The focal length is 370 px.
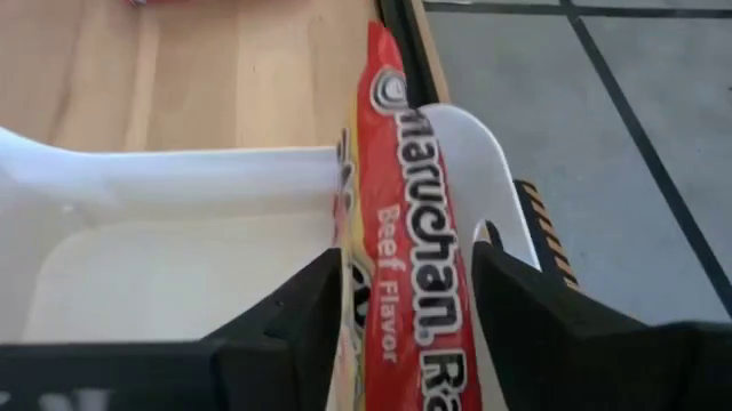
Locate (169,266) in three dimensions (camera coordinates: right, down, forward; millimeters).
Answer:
(-90, 29, 172)

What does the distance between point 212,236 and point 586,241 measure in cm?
116.3

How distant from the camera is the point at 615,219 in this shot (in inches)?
44.61

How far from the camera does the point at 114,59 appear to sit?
0.220 m

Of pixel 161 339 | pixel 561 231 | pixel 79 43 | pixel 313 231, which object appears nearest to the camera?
pixel 161 339

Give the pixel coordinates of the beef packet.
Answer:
[403,274]

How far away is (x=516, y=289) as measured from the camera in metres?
0.078

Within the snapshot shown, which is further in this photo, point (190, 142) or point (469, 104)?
point (469, 104)

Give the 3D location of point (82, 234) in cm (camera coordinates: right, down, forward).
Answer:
(-13.2, 1.4, 17.4)

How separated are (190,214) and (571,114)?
142.7 cm

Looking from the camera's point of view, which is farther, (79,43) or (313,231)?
(79,43)

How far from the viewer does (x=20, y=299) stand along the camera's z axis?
0.159 m

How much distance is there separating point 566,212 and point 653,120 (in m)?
0.597

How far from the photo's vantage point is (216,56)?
9.11 inches

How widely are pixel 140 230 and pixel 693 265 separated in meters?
1.426

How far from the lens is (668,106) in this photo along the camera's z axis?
1.387 meters

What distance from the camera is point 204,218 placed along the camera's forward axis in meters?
0.184

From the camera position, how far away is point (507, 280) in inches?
3.24
